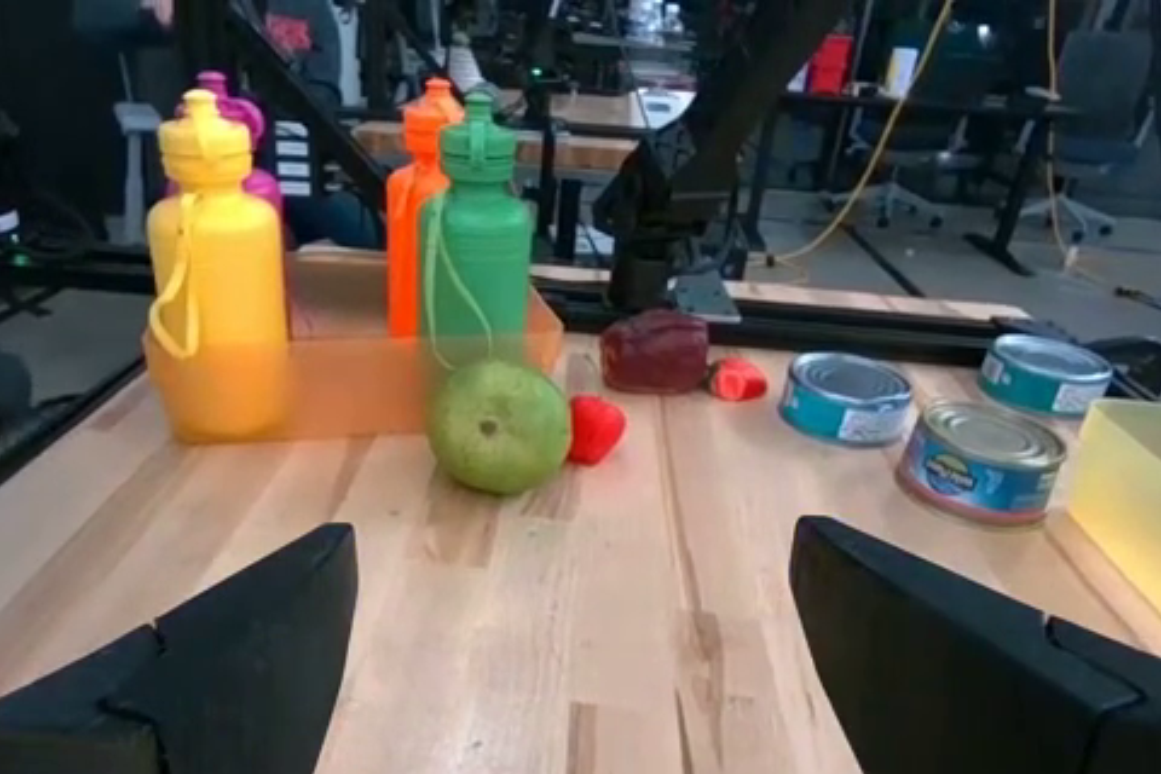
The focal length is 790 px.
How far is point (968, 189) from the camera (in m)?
4.422
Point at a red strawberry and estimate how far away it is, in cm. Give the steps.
Pixel: (596, 412)
Edge pixels: (596, 463), (599, 398)
Apparent size = √((599 − 596)² + (463 − 398)²) = 65 px
Actual size ≈ 4.0 cm
Distance from the camera = focal length × actual size / apparent size = 790 × 4.0 / 65 = 48.6 cm
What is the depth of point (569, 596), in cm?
37.6
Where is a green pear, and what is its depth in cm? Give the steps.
Pixel: (499, 414)
Edge pixels: (426, 428), (569, 428)
Apparent size = 569 − 426 = 143 px
Actual size ≈ 7.7 cm
Distance from the camera = focal length × actual size / apparent size = 790 × 7.7 / 143 = 42.5 cm
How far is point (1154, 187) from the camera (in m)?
4.260
